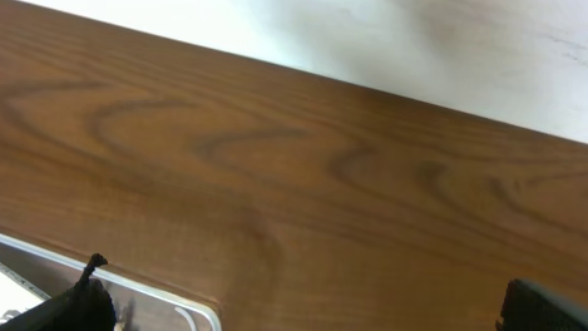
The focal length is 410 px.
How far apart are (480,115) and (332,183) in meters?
0.182

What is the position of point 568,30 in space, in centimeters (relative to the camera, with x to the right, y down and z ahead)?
(19.2, -9.4, 27.7)

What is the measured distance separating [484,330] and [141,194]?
0.350 metres

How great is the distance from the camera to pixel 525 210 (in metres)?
0.415

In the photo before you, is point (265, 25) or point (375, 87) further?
point (375, 87)

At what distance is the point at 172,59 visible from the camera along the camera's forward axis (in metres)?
0.423

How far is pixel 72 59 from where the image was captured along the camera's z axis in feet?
1.360

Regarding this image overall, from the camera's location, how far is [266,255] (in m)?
0.382

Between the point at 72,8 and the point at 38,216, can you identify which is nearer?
the point at 38,216

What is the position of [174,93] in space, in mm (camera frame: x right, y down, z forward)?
(-120, -73, 415)

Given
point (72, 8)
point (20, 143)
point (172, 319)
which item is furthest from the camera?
point (72, 8)

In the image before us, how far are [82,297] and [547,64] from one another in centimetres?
35.8

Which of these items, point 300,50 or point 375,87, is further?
point 375,87

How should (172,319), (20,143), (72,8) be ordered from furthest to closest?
(72,8), (20,143), (172,319)

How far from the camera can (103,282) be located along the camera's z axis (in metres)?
0.363

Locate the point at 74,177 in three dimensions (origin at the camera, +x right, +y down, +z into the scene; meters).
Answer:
(-0.205, 0.011, 0.385)

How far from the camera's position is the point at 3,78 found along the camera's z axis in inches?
15.88

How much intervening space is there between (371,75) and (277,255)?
198 mm

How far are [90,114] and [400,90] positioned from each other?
1.024ft

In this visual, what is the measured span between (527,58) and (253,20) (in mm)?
229

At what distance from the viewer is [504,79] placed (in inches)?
13.90

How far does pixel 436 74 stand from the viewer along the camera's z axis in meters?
0.373

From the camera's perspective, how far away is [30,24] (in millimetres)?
420
